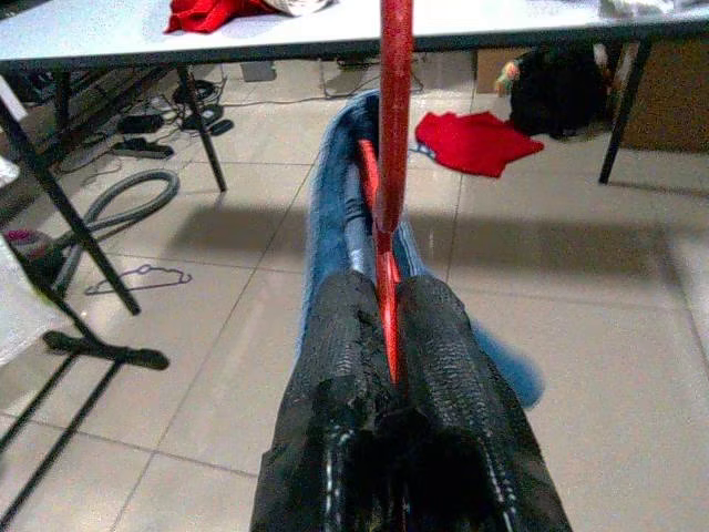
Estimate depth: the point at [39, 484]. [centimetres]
94.5 centimetres.

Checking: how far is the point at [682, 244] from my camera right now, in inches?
44.1 inches.

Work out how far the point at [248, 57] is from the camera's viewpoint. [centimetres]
59.0 centimetres.

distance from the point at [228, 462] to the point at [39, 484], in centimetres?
40.7 centimetres.

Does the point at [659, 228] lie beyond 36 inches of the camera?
Yes.

